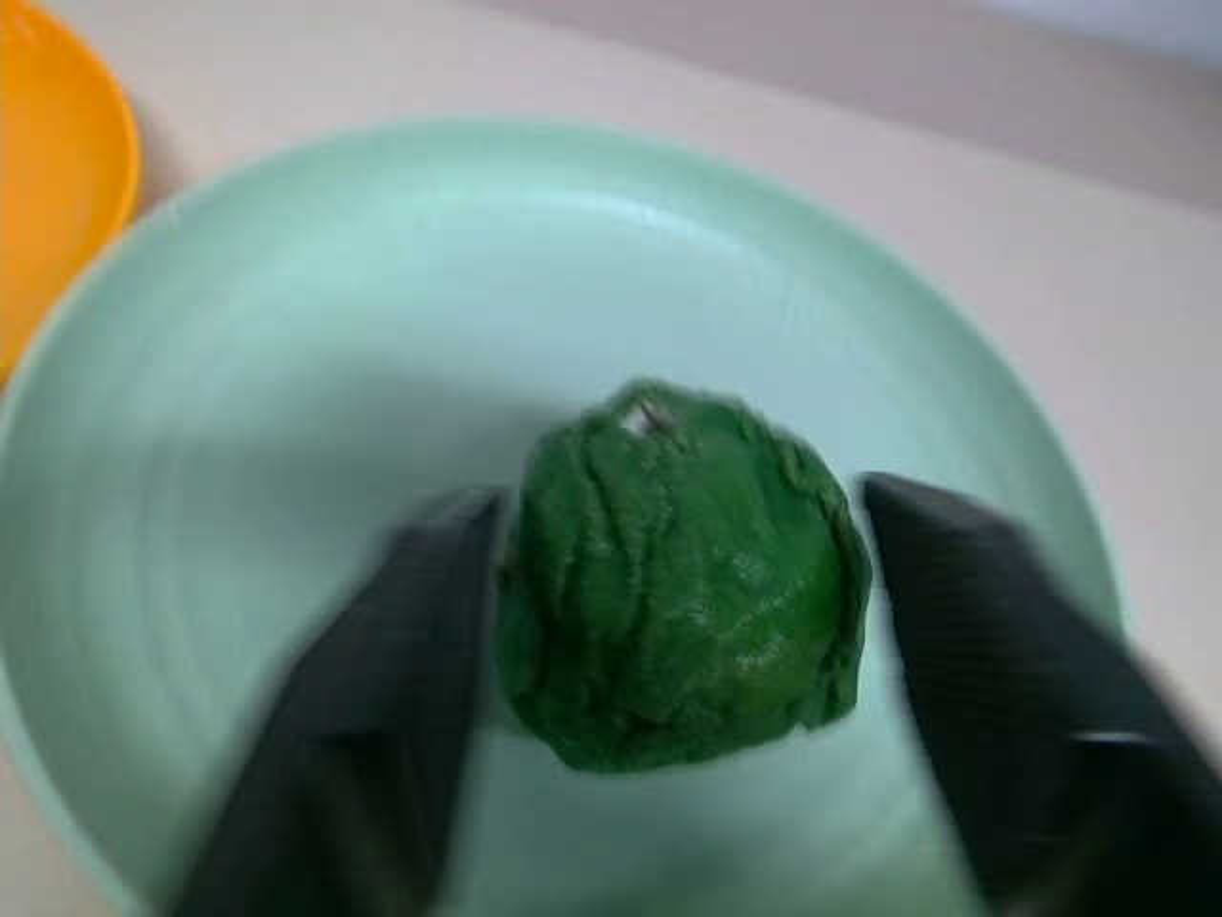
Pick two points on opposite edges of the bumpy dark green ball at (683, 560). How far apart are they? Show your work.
Actual size ≈ 5.0 cm
Endpoints: (683, 390), (683, 765)
Size in the image = 765 - 390 = 375 px
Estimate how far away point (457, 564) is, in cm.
7.9
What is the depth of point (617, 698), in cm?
8.9
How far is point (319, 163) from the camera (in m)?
0.17
